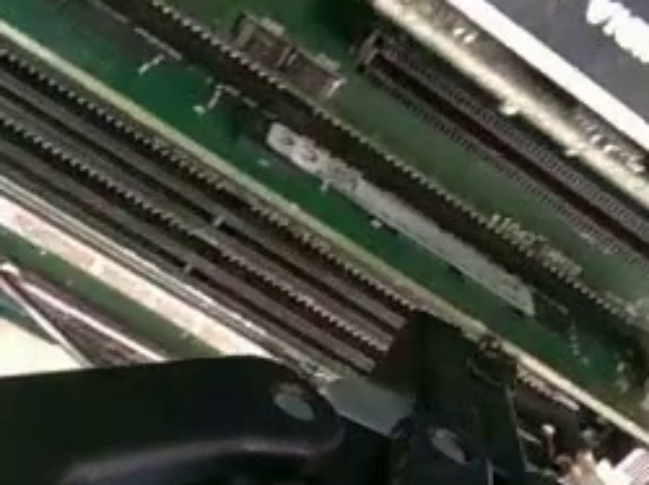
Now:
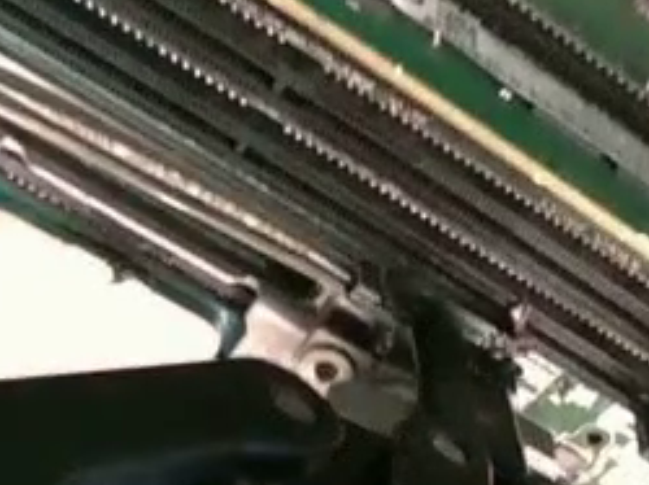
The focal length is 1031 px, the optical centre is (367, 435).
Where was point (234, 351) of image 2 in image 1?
hidden
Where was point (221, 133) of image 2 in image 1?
[174, 257]
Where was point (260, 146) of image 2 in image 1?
[203, 266]
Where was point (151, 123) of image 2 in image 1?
[120, 249]
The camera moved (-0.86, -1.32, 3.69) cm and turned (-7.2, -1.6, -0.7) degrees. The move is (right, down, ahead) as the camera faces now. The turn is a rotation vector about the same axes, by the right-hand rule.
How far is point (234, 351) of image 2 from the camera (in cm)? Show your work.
Same point in image 1: hidden, so can't triangulate
Depth ≈ 15.4 cm
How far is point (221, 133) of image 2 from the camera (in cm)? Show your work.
Same point in image 1: (174, 257)
Lens distortion: small
Without the rotation = (174, 257) rotated by (7.2, 1.6, 0.7) degrees = (201, 119)
Shift in x = 201 - 221 = -20 px
Pixels from centre = 201 - 367 = -166 px
Depth = (focal length · move right - pixels from centre · move ahead) / shift = (1031 · (-0.86) - (-166) · 3.69) / (-20) = (-886.66 - (-612.54)) / (-20) = -274.12 / (-20) = 13.7 cm
